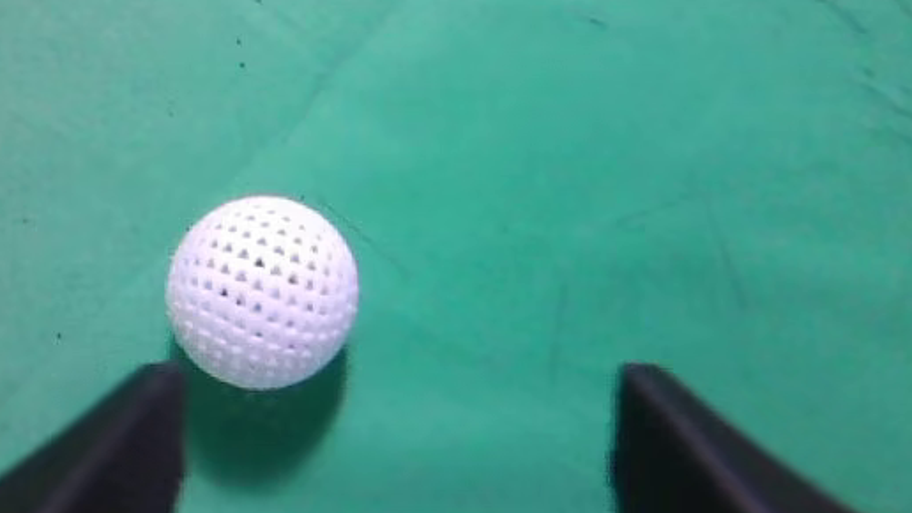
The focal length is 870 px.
fingertips—the ball distance? Give it in millimeters. No need to be exact. Answer: 57 millimetres, roughly.
